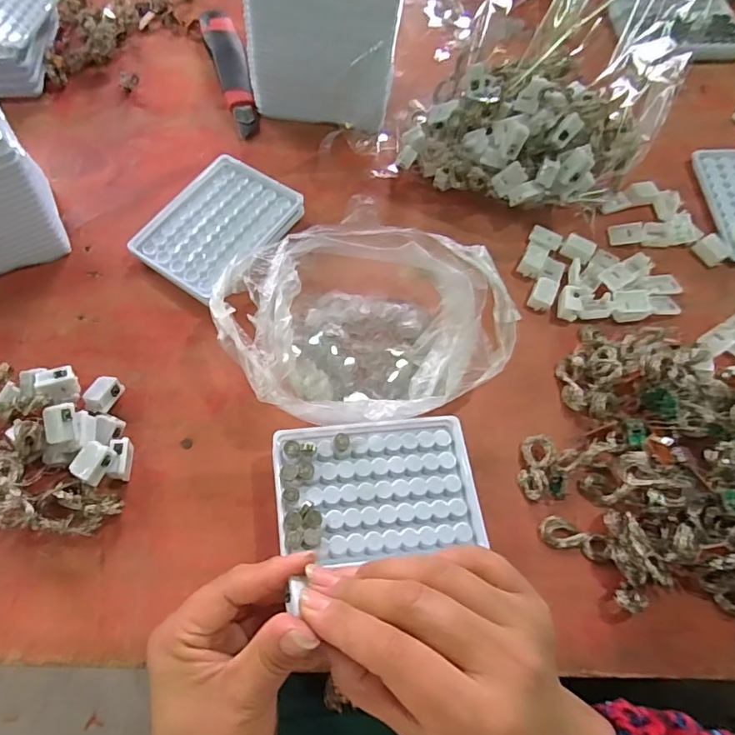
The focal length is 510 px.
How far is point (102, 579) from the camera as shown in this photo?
1.031ft

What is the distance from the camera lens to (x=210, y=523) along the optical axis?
0.342m

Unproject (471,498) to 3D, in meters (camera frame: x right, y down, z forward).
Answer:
(0.066, 0.087, 0.346)

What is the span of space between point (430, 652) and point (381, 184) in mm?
416

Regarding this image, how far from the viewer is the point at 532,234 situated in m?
0.493

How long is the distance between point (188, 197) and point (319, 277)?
0.142m

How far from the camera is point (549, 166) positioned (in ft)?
1.526

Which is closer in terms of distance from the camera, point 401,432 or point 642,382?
point 401,432

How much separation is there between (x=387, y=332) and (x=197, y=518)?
0.208 m

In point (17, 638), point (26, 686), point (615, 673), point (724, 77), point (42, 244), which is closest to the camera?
point (17, 638)

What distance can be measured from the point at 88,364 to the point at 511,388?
33.6cm

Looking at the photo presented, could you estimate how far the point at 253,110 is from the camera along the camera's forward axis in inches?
20.50

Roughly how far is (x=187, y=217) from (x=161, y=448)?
0.678 ft

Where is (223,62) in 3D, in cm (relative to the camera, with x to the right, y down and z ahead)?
(-15.4, -31.9, 53.9)

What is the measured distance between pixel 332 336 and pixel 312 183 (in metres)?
0.167

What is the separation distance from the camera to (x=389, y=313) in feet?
1.431

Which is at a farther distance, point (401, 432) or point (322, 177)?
point (322, 177)

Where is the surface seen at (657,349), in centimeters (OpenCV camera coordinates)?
(22.4, -1.3, 43.9)

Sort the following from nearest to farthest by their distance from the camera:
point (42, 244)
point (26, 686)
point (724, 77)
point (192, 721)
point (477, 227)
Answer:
point (192, 721), point (42, 244), point (477, 227), point (724, 77), point (26, 686)

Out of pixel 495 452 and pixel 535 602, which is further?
pixel 495 452

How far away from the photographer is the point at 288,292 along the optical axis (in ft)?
1.237

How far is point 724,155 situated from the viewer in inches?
22.04

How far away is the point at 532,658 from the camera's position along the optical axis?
202 millimetres
